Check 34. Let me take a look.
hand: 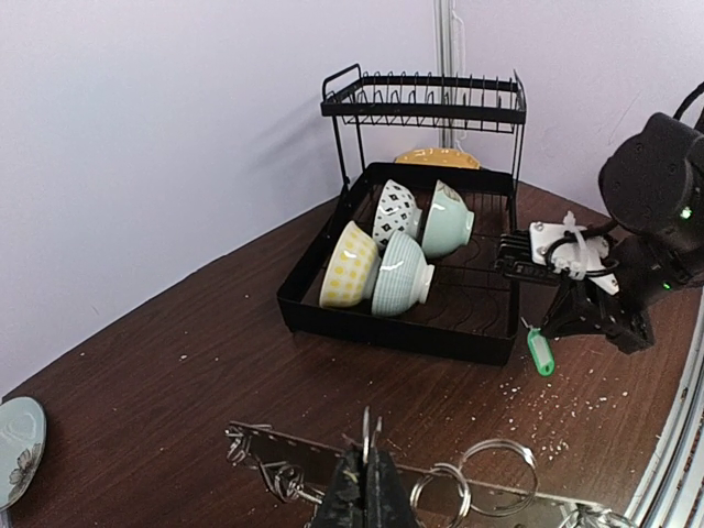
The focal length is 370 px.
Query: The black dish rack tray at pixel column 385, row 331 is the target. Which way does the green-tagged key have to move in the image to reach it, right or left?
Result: left
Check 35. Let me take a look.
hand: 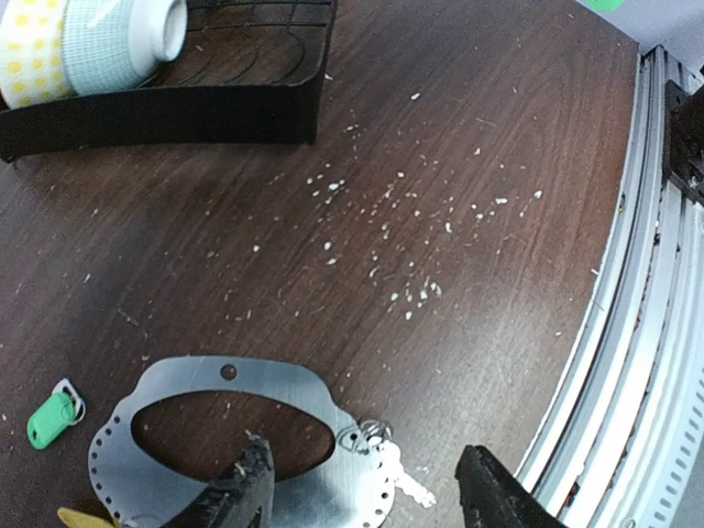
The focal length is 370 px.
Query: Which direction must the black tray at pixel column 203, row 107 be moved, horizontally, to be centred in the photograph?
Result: right
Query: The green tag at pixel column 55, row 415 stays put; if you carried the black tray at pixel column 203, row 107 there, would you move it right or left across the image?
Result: left
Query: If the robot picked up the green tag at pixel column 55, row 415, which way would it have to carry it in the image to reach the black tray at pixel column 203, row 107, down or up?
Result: up
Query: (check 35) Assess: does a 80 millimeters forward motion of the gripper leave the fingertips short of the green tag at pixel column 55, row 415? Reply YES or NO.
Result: NO
